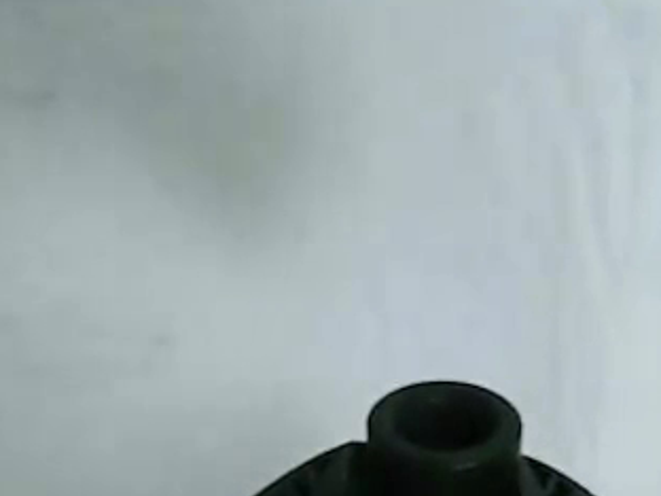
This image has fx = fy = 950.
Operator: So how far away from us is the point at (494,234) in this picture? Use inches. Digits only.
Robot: 7.3
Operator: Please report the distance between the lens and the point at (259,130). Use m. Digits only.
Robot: 0.188
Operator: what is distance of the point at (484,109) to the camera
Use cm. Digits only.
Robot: 17.9
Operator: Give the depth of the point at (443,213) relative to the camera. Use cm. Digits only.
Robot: 18.6
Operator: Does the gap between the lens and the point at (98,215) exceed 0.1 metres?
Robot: Yes.
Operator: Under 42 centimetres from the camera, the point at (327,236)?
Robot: Yes.
